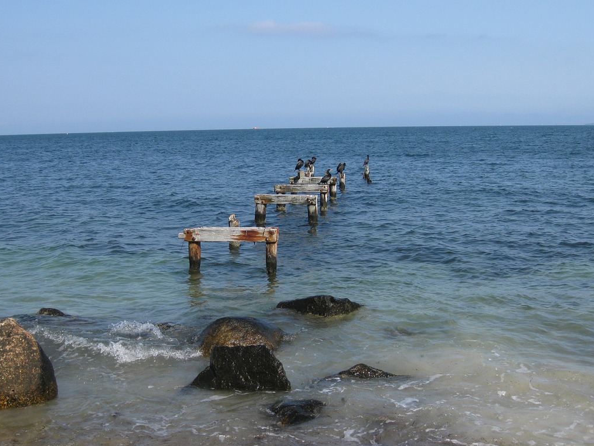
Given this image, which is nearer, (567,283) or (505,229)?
(567,283)

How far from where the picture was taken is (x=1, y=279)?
1442 cm

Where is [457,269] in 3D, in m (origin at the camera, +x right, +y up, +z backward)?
(4.02, -1.17, -15.22)

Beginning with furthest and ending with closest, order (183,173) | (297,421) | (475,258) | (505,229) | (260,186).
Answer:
(183,173) > (260,186) > (505,229) > (475,258) > (297,421)

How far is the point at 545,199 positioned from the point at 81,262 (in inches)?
826

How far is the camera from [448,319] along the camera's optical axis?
36.9ft

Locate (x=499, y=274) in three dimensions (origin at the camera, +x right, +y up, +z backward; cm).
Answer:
(485, -124, -1461)

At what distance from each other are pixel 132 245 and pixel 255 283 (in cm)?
574

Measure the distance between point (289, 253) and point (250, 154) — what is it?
55399mm

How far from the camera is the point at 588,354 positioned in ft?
31.4

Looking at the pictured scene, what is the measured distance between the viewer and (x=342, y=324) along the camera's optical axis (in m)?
10.9

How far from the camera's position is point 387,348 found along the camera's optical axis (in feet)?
32.1

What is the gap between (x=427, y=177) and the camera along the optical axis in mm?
40192

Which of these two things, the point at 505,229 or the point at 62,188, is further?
the point at 62,188

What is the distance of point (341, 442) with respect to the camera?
6.56 m

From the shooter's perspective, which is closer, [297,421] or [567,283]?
[297,421]

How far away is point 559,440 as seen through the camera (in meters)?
6.68

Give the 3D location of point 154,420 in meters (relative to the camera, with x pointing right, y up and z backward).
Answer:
(-1.68, -2.32, -7.08)

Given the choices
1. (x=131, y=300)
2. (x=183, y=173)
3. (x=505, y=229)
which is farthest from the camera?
(x=183, y=173)

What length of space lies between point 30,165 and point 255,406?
180 ft

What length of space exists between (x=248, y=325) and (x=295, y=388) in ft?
5.70

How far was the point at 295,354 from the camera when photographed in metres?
9.49

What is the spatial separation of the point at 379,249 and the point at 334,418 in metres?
11.1
